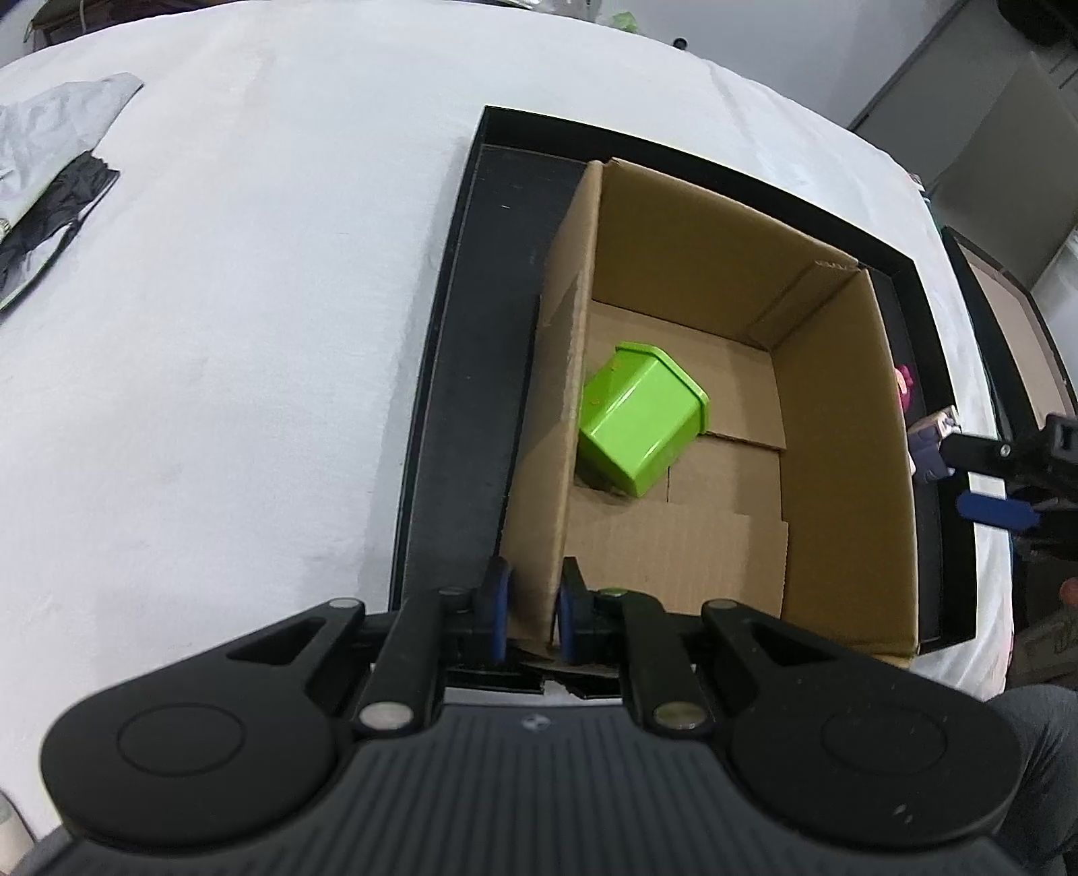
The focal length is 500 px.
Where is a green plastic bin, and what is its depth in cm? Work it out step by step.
Position in the image: (641, 409)
Edge pixels: (586, 465), (680, 368)
Apparent size = sqrt((680 - 586)**2 + (465 - 368)**2) = 135 px
Actual size ~ 5.9 cm
Depth = focal length * actual size / apparent size = 500 * 5.9 / 135 = 21.9 cm
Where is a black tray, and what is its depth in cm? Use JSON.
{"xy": [525, 162], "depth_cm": 32.0}
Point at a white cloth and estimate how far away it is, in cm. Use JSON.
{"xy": [207, 378], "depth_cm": 22.7}
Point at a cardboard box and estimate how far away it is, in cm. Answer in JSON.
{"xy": [783, 512], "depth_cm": 26.0}
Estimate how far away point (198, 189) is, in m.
0.264
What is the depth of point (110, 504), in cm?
19.6
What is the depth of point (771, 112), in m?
0.435
